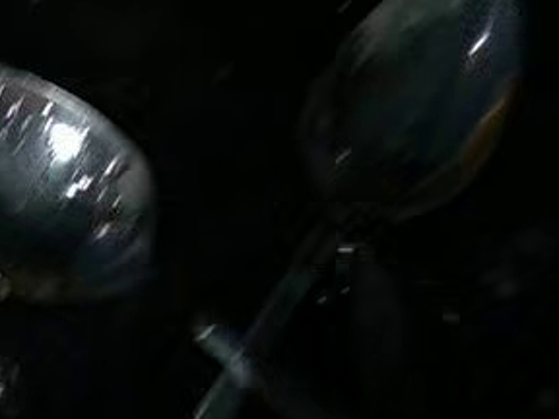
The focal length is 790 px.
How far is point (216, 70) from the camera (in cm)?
20.5
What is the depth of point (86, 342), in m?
0.16
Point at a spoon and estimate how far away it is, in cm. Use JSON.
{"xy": [363, 123], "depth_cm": 17.8}
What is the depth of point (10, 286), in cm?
16.8
